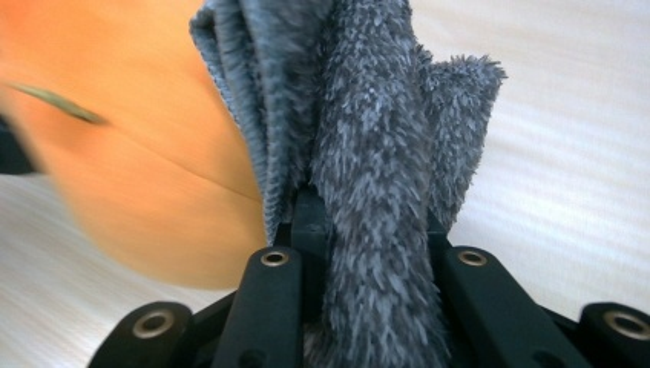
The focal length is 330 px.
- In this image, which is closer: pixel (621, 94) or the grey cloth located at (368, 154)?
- The grey cloth located at (368, 154).
